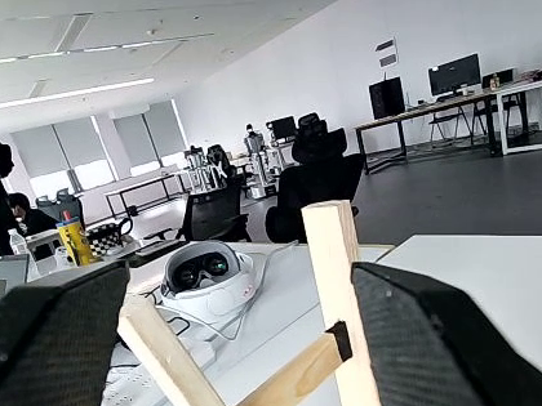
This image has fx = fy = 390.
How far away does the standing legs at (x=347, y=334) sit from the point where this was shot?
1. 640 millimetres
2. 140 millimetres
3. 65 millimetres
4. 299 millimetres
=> 4
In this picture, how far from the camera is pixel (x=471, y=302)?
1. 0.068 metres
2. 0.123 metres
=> 1
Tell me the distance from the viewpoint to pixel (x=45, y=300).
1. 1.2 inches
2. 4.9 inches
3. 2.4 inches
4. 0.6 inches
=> 3
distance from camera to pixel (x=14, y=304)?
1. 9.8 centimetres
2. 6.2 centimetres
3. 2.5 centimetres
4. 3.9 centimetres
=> 2
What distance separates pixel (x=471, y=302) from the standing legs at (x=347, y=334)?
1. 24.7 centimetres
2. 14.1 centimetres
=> 1
